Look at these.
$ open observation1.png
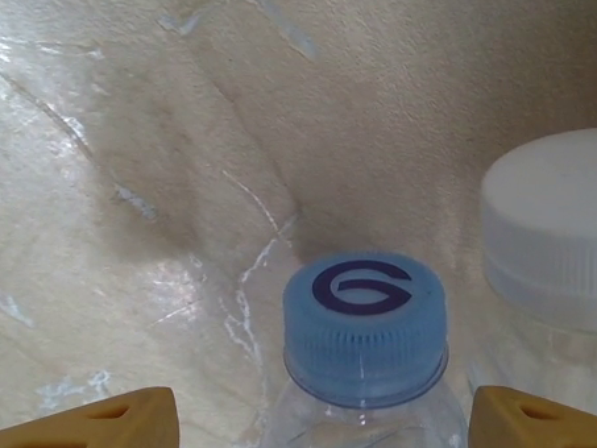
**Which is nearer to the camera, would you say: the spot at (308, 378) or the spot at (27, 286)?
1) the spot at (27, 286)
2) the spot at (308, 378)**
2) the spot at (308, 378)

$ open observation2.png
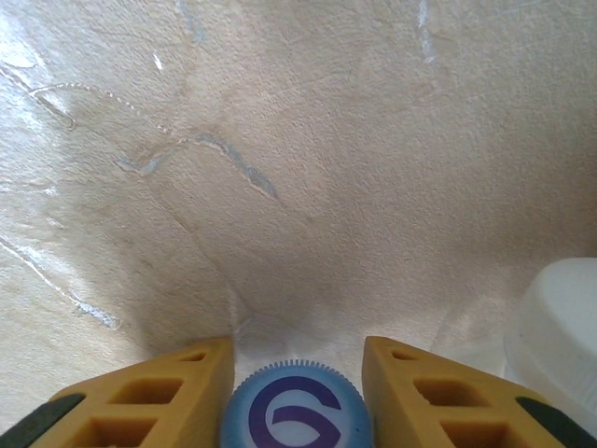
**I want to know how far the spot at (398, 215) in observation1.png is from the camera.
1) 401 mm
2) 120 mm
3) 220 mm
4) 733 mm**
2) 120 mm

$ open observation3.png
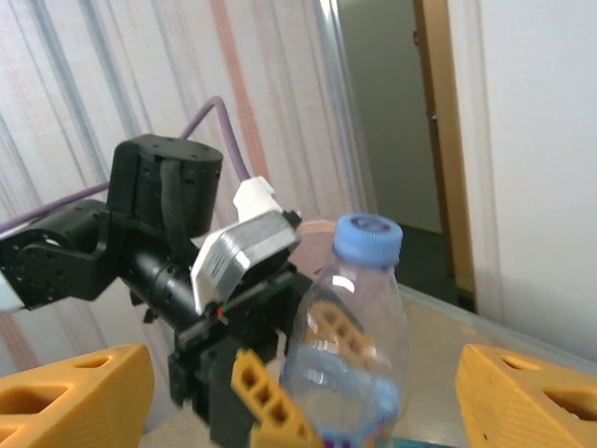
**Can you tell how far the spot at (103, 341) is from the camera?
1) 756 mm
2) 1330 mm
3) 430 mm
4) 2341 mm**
1) 756 mm

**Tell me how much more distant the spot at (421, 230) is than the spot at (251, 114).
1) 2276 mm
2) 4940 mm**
1) 2276 mm

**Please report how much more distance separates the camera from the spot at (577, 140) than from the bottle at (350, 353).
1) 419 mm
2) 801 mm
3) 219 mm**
1) 419 mm

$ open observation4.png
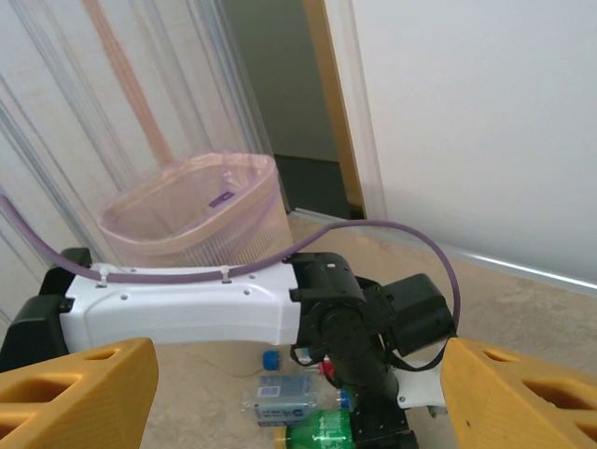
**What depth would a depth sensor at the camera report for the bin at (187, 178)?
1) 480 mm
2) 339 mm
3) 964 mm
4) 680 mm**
4) 680 mm

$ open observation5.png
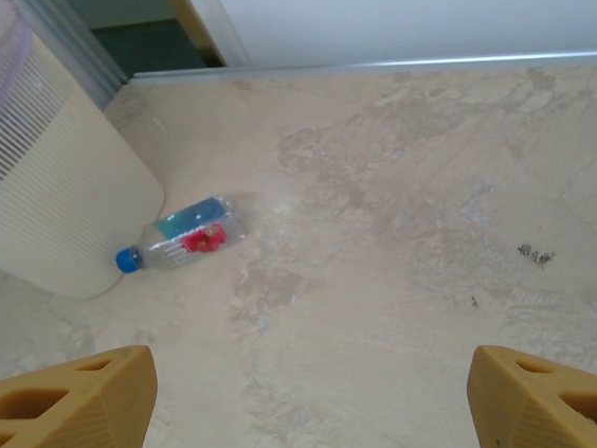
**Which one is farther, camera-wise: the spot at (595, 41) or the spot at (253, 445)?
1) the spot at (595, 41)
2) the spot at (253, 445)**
1) the spot at (595, 41)

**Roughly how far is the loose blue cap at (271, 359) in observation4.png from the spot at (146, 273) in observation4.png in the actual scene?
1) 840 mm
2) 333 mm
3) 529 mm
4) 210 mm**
2) 333 mm

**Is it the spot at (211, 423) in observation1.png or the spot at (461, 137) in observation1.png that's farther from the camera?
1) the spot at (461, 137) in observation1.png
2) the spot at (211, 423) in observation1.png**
2) the spot at (211, 423) in observation1.png

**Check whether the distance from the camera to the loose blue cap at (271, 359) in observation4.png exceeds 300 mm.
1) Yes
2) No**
1) Yes

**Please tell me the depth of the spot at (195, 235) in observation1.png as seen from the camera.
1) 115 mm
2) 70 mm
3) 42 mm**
1) 115 mm

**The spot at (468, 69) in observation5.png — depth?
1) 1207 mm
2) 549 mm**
2) 549 mm

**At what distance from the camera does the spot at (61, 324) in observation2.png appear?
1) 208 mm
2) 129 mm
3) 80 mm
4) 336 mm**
3) 80 mm

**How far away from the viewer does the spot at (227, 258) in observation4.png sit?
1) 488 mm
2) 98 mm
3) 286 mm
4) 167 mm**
1) 488 mm

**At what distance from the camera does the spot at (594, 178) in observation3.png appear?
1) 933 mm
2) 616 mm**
2) 616 mm

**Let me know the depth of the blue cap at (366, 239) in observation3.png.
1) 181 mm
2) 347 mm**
1) 181 mm

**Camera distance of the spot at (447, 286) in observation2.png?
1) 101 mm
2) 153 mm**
1) 101 mm

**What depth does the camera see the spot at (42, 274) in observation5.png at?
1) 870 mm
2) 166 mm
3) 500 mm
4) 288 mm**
3) 500 mm

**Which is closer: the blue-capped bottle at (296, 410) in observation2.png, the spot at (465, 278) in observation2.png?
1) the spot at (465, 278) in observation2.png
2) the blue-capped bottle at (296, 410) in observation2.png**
2) the blue-capped bottle at (296, 410) in observation2.png

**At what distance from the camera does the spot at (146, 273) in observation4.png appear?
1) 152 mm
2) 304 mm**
2) 304 mm

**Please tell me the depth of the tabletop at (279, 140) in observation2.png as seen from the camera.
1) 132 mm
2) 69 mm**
2) 69 mm

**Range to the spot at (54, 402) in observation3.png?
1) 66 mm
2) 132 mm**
1) 66 mm

